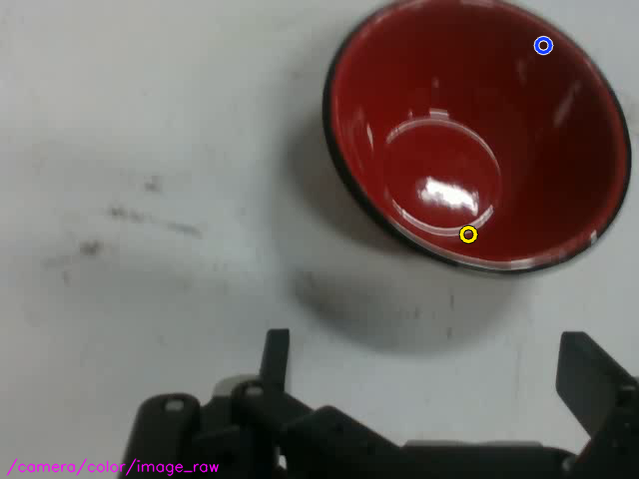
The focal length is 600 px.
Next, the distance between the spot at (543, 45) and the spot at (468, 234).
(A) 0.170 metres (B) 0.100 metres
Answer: B
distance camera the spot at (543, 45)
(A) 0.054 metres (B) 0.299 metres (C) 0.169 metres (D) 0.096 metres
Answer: B
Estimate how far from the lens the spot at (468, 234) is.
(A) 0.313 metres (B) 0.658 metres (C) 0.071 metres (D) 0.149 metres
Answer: A
